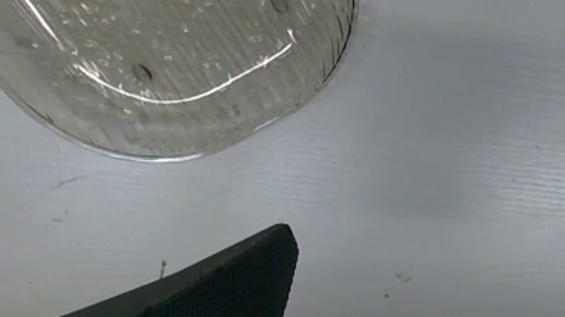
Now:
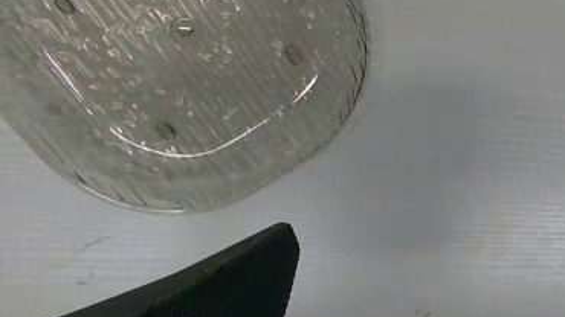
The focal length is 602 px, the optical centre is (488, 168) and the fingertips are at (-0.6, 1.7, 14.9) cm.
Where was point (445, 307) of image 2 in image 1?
[427, 272]
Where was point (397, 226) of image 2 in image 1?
[382, 188]
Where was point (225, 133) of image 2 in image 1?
[204, 80]
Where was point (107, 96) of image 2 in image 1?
[81, 33]
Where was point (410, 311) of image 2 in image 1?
[390, 274]
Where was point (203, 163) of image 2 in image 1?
[181, 110]
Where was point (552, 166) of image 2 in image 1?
[550, 140]
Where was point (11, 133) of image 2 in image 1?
out of view
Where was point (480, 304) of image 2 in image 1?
[464, 273]
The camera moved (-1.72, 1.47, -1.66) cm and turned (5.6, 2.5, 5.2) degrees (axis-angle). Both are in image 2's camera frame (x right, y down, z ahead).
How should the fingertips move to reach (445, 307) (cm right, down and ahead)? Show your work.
Match in image 1: (427, 272)
Lens distortion: small
Corrected for the turn = (427, 272) rotated by (-5.6, -2.5, -5.2) degrees = (411, 341)
Shift in x = 411 − 445 = -34 px
Pixels from centre = 411 − 488 = -77 px
Depth = (focal length × move right − pixels from centre × move ahead) ÷ shift = (602 × (-1.72) − (-77) × (-1.66)) ÷ (-34) = (-1035.44 − 127.82) ÷ (-34) = -1163.26 ÷ (-34) = 34.2 cm
Right of the camera = (x − centre x) × depth ÷ focal length = (445 − 488) × 34.2 ÷ 602 = -2.4 cm
Down from the camera = (y − centre y) × depth ÷ focal length = (307 − 168) × 34.2 ÷ 602 = 7.9 cm
From the fingertips = (right, down, depth) − fingertips = (-2.4, 7.9, 34.2) − (-0.6, 1.7, 14.9) = (-1.8, 6.2, 19.3) cm
Between the fingers? no
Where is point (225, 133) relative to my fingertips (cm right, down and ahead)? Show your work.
Match in image 1: (204, 80)
Lens distortion: small
Corrected for the turn = (204, 80) rotated by (-5.6, -2.5, -5.2) degrees = (169, 166)
Shift in x = 169 − 225 = -56 px
Pixels from centre = 169 − 488 = -319 px
Depth = (focal length × move right − pixels from centre × move ahead) ÷ shift = (602 × (-1.72) − (-319) × (-1.66)) ÷ (-56) = (-1035.44 − 529.54) ÷ (-56) = -1564.98 ÷ (-56) = 27.9 cm
Right of the camera = (x − centre x) × depth ÷ focal length = (225 − 488) × 27.9 ÷ 602 = -12.2 cm
Down from the camera = (y − centre y) × depth ÷ focal length = (133 − 168) × 27.9 ÷ 602 = -1.6 cm
From the fingertips = (right, down, depth) − fingertips = (-12.2, -1.6, 27.9) − (-0.6, 1.7, 14.9) = (-11.6, -3.3, 13.0) cm
Between the fingers? no
